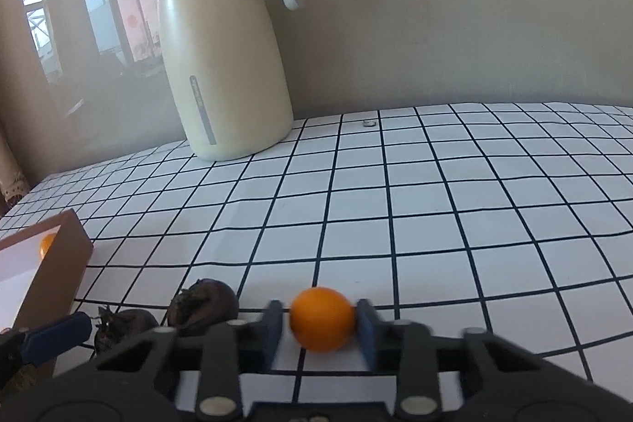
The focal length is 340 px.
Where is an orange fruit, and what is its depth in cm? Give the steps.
Position in the image: (321, 316)
Opposite edges: (322, 287), (322, 352)
Apparent size = 352 - 287 = 65 px
True size ~ 2.7 cm
Depth = focal length * true size / apparent size = 340 * 2.7 / 65 = 14.1 cm
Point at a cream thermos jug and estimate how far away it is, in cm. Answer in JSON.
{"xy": [222, 60], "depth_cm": 30.0}
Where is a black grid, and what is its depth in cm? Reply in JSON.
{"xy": [525, 221], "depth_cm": 20.4}
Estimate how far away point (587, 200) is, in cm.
20.6
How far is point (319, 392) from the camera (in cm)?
14.1
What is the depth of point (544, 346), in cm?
13.2
